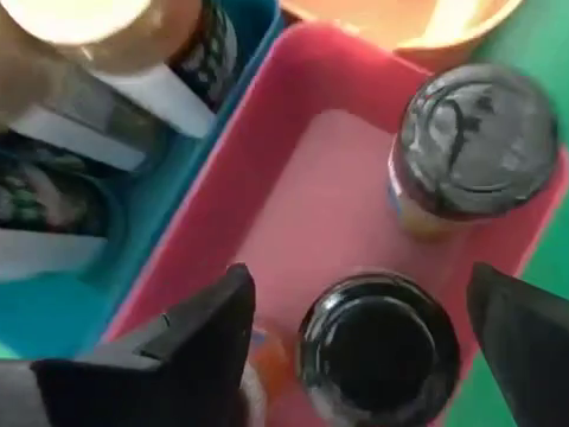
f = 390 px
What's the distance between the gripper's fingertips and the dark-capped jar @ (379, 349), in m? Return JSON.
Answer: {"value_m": 0.019}
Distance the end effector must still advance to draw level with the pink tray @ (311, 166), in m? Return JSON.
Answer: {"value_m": 0.117}
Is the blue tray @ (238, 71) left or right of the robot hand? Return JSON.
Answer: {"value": "left"}
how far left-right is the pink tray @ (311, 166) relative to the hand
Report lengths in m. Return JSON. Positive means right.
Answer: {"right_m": -0.018}
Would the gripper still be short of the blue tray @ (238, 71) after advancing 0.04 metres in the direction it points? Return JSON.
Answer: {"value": true}
